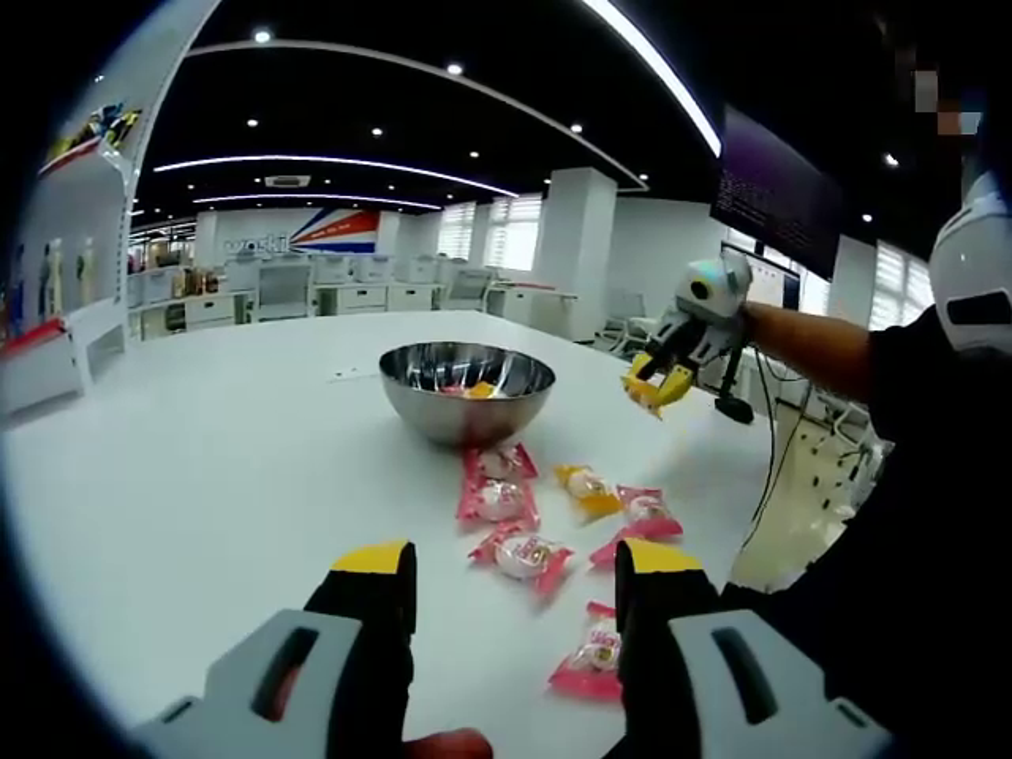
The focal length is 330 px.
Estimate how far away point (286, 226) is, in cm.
558.4
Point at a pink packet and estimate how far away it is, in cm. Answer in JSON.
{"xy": [522, 554], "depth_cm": 21.2}
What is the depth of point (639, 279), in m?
4.731
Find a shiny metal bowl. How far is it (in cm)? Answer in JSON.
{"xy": [427, 375], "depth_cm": 42.1}
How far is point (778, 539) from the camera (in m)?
1.246
